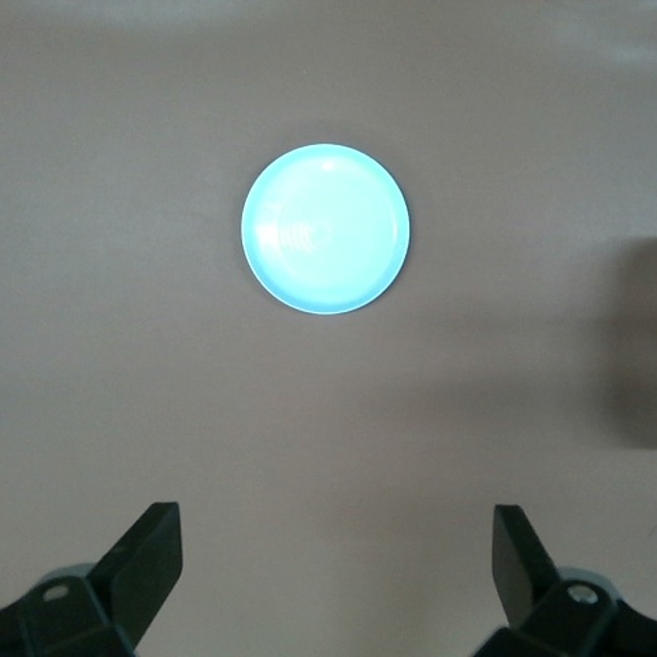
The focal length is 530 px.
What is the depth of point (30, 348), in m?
0.608
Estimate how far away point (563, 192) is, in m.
0.608
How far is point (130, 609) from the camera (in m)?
0.121
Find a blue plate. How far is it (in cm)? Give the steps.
Pixel: (325, 226)
Opposite edges: (325, 145), (325, 314)
Size in pixels = 314 - 145 = 169 px
True size ≈ 18.5 cm
Depth = focal length · true size / size in pixels = 530 · 18.5 / 169 = 58.0 cm
